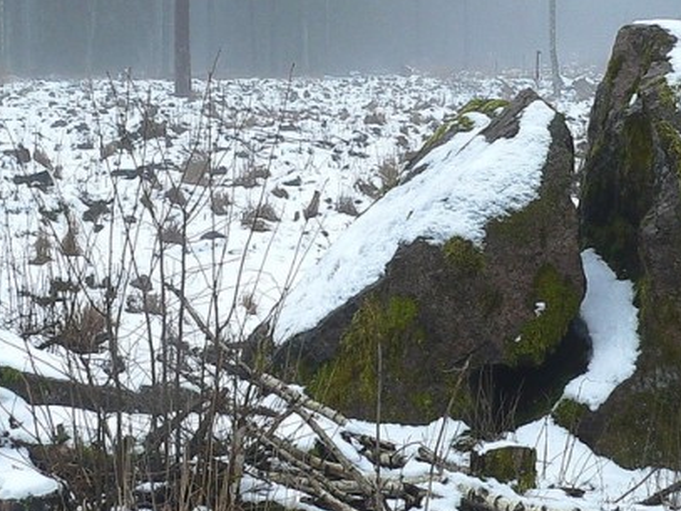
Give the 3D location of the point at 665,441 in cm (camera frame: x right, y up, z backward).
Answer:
(152, -87, -406)

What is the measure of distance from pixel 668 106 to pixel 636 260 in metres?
0.88

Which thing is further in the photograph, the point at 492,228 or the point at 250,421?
the point at 492,228

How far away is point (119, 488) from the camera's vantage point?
9.54 feet

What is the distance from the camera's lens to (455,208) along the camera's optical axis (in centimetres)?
468

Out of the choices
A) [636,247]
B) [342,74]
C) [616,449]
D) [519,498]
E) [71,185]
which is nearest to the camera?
[519,498]

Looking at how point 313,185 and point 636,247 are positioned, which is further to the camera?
point 313,185

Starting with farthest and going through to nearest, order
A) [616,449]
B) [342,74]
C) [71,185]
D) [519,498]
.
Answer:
1. [342,74]
2. [71,185]
3. [616,449]
4. [519,498]

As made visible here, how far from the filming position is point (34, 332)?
5696mm

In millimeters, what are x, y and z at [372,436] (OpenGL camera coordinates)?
(145, -795, -3924)

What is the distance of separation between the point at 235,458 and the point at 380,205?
322 cm

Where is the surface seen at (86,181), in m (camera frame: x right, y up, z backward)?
(-2.86, 0.84, -10.20)

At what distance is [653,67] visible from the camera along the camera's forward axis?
5.15m

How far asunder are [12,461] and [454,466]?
6.02 ft

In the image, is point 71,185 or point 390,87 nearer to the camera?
point 71,185

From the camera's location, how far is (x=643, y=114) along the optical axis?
4.90m

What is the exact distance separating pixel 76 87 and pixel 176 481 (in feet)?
63.7

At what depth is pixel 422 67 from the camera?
1775 inches

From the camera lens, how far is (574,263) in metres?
4.58

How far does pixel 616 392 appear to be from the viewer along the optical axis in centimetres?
425

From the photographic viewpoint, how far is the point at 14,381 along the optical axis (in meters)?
4.49

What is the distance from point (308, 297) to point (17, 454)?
1832 mm

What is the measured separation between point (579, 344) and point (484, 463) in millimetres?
1360
